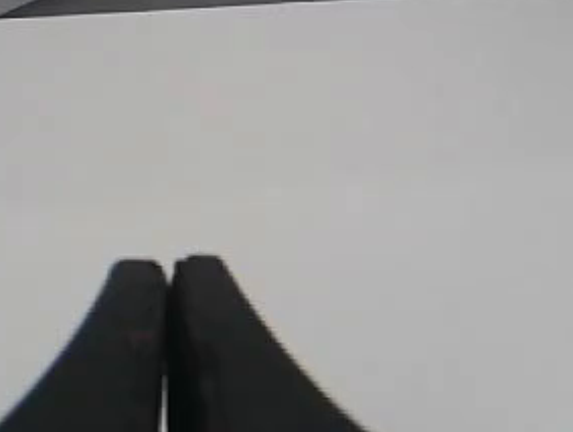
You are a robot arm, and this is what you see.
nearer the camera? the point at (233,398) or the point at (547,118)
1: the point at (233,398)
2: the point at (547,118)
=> 1
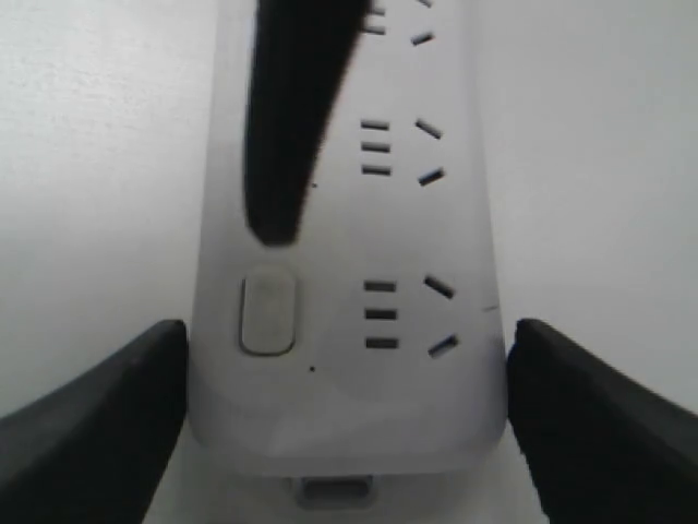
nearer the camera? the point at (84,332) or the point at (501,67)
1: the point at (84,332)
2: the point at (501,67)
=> 1
